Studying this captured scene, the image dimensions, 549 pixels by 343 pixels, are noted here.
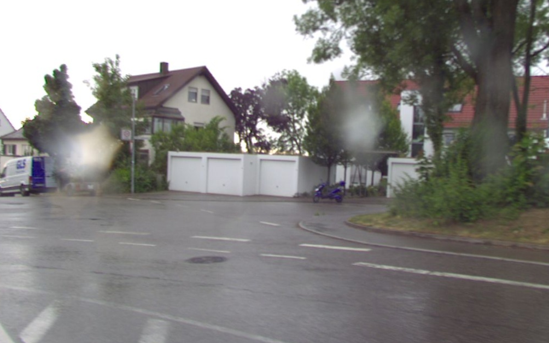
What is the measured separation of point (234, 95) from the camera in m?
49.9

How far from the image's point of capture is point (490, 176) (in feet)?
42.0

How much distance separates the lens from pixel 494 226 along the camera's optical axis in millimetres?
10923

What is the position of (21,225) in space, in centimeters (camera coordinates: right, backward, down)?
(-753, -1645, 159)

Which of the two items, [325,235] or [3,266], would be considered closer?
[3,266]

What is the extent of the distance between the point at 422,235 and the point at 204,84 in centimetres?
3851

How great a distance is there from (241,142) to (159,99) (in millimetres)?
8315

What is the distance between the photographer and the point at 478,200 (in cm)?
1166

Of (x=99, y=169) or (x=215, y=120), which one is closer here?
(x=99, y=169)

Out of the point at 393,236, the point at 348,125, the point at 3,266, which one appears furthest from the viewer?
the point at 348,125

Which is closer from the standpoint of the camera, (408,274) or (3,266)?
(408,274)

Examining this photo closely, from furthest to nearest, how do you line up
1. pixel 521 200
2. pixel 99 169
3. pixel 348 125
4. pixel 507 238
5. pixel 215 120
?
pixel 215 120, pixel 99 169, pixel 348 125, pixel 521 200, pixel 507 238

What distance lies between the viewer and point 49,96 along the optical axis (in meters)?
34.1

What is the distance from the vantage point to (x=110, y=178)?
3495 cm

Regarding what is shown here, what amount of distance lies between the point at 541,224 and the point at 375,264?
407cm

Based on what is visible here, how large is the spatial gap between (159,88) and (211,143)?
10866 mm

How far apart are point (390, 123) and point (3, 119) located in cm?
6226

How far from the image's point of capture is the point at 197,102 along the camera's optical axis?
47496 mm

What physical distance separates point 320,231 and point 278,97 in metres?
38.0

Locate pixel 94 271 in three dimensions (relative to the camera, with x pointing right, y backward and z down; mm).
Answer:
(-2780, -8502, 1507)

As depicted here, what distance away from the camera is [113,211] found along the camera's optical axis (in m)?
21.7

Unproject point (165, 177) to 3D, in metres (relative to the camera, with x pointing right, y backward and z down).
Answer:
(-8.20, -41.43, 0.44)

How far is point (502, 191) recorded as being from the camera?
11.6 meters
